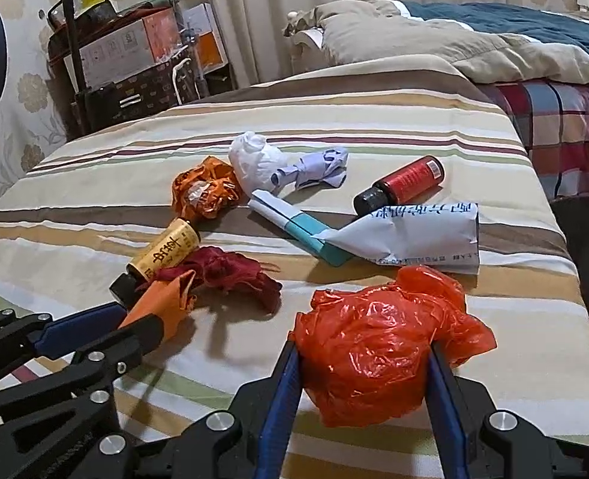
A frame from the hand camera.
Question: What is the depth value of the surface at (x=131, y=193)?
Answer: 0.350 m

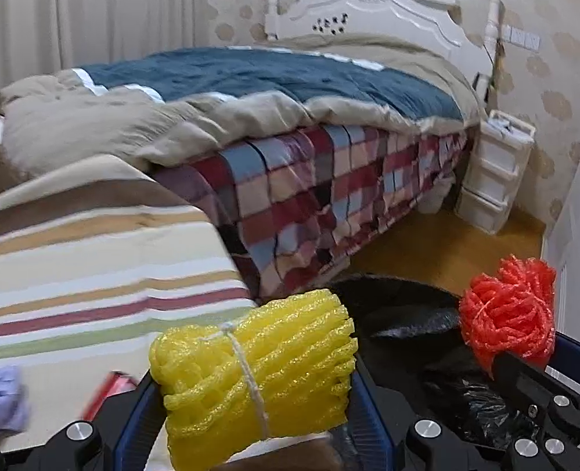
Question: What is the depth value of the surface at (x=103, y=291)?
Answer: 0.226 m

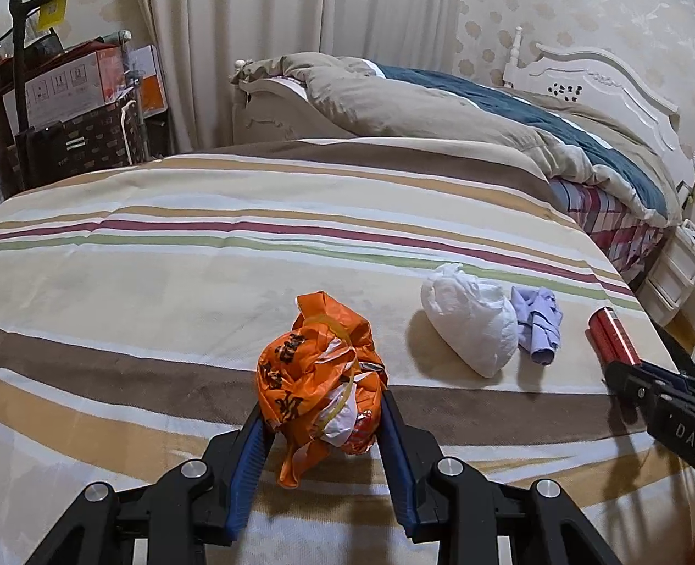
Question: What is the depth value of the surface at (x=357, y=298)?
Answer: 0.188 m

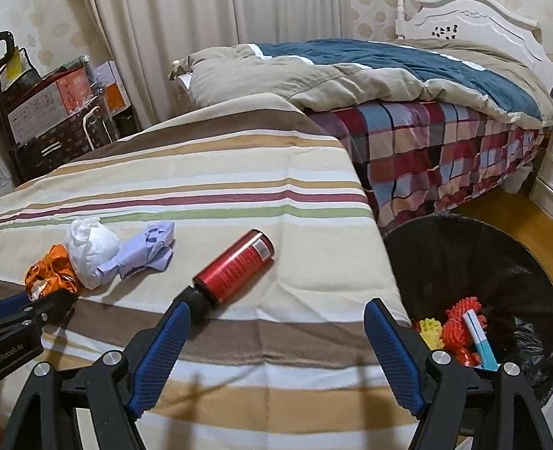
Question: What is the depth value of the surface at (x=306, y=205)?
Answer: 0.219 m

